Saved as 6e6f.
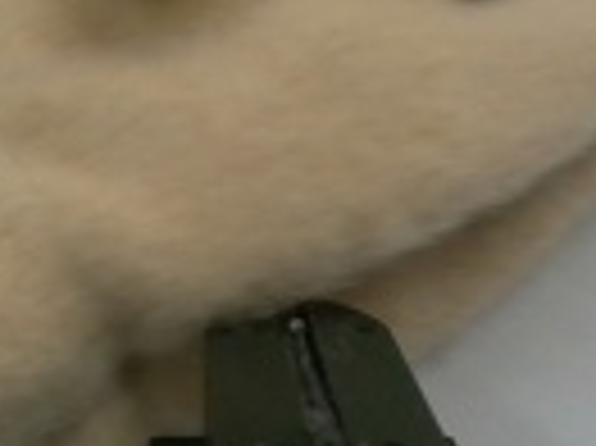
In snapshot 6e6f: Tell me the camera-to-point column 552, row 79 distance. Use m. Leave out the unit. 0.116
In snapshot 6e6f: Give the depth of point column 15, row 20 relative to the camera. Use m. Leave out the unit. 0.123
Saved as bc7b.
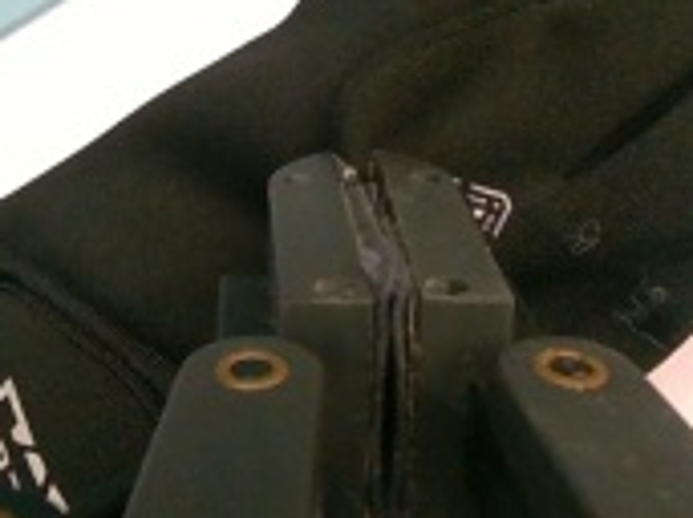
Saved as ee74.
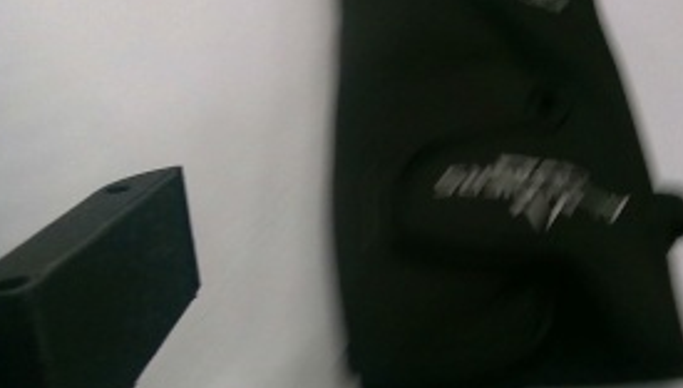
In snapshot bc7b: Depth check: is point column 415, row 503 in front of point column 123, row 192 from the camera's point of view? yes
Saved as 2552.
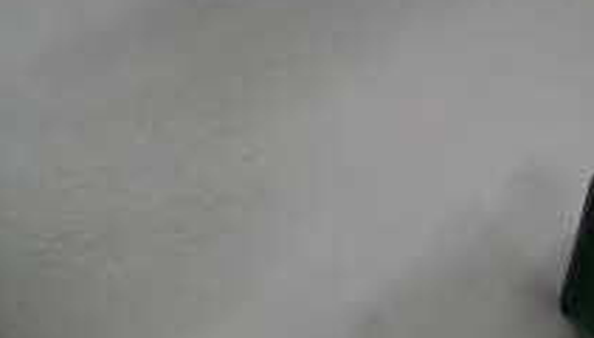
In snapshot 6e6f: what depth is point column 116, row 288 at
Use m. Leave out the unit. 0.104
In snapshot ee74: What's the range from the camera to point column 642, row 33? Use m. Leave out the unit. 0.208
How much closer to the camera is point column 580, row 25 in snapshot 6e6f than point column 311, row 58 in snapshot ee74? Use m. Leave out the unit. 0.083
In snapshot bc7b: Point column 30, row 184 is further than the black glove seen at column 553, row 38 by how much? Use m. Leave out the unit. 0.026
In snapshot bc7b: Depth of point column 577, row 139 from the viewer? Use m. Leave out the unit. 0.141
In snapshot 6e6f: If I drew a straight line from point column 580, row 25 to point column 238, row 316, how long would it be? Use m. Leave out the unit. 0.055
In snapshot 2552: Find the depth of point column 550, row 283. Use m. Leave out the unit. 0.104
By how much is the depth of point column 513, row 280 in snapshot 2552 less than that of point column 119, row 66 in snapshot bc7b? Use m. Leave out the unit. 0.090
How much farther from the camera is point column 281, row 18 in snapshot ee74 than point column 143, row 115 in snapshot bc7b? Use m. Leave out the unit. 0.045
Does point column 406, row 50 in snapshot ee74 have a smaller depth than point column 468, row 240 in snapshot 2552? no
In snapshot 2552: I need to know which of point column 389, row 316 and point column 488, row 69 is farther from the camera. point column 488, row 69
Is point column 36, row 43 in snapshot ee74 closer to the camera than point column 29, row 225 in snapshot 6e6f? no
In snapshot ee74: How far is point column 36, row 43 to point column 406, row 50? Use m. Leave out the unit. 0.135
